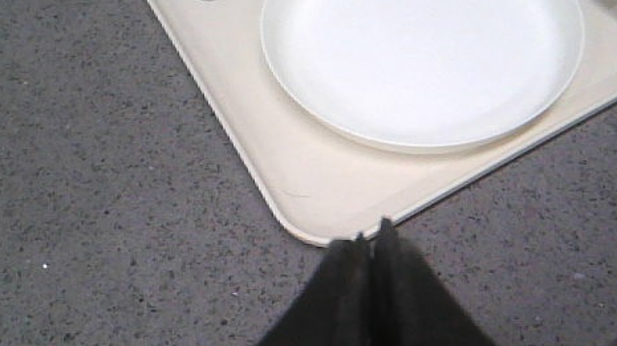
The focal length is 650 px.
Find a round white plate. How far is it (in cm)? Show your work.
Position in the image: (422, 33)
Opposite edges: (262, 33), (583, 33)
Span in pixels = 583 - 262 = 321 px
True span ≈ 18.1 cm
Depth = focal length * true span / span in pixels = 650 * 18.1 / 321 = 36.7 cm
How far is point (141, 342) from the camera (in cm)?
28.6
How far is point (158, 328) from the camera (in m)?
0.290
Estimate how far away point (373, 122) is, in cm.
34.7
